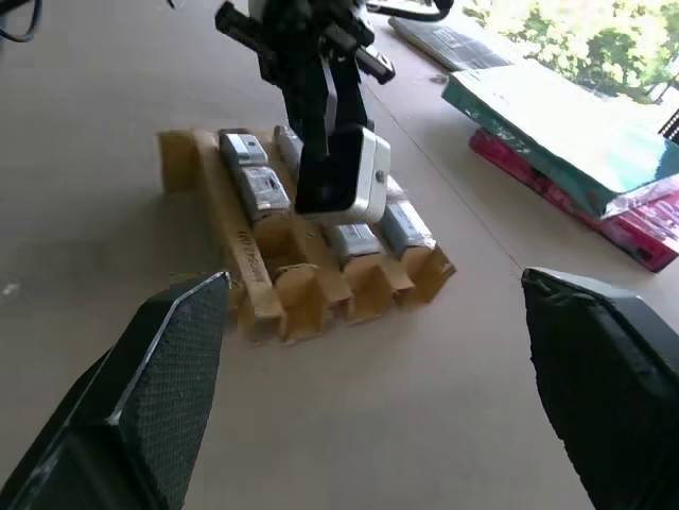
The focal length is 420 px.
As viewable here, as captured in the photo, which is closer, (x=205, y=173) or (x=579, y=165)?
(x=205, y=173)

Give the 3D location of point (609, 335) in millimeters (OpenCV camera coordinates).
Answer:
(45, 13, 67)

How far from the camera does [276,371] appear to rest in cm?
24.7

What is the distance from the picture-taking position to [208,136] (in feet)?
1.07

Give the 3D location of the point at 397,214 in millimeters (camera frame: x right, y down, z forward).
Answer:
(45, -29, 299)

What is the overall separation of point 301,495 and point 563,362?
0.557 ft

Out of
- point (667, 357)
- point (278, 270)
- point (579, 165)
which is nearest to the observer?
point (667, 357)

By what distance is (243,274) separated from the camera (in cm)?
24.6

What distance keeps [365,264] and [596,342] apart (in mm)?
204

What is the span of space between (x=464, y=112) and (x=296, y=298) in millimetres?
322

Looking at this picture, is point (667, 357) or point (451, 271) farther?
point (451, 271)

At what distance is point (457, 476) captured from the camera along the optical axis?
0.23 metres

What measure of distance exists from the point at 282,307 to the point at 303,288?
2.6cm

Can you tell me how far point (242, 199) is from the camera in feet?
0.94

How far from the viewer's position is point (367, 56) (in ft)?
0.78

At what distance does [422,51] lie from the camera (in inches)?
24.83

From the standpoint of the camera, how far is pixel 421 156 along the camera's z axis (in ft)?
1.50

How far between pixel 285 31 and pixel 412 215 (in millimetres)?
146

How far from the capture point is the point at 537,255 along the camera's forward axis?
1.253 ft

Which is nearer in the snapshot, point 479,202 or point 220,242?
point 220,242

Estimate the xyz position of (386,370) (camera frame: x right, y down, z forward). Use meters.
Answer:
(0.034, 0.073, 0.265)

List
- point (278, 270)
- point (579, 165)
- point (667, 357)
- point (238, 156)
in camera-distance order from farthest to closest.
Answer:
1. point (579, 165)
2. point (238, 156)
3. point (278, 270)
4. point (667, 357)

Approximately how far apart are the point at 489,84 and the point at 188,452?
497 mm
